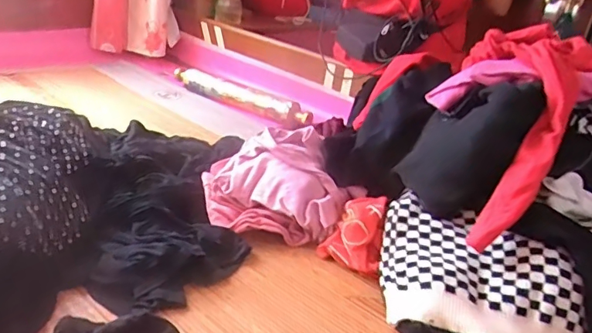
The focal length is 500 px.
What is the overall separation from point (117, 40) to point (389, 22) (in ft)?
3.638

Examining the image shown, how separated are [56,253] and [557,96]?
76.5cm

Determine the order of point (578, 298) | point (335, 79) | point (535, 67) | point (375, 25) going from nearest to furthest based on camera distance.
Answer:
1. point (578, 298)
2. point (535, 67)
3. point (375, 25)
4. point (335, 79)

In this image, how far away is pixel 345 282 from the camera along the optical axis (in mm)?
814

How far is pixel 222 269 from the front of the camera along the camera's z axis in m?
0.779

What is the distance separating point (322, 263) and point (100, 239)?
0.359 metres

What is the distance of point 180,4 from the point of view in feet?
6.434

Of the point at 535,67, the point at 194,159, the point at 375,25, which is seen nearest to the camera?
the point at 535,67

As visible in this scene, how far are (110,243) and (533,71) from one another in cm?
71.8

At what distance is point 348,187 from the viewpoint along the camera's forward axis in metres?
0.956

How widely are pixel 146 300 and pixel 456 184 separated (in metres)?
0.527

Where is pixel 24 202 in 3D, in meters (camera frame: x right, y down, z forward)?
(-0.372, 0.049, 0.687)

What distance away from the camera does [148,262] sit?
2.379 ft

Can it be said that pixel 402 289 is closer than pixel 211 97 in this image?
Yes

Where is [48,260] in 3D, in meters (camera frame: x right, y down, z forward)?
(-0.339, 0.129, 0.687)

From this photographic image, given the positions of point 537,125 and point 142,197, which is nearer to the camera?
point 537,125

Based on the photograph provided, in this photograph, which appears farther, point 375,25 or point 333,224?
point 375,25

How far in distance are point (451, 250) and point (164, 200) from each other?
0.486m

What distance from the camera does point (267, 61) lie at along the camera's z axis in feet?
5.707

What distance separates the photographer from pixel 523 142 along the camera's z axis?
756 millimetres

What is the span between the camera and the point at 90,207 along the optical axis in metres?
0.795

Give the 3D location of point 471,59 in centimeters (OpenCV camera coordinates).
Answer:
(32.5, -19.8, 92.7)

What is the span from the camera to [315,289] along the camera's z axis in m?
0.791
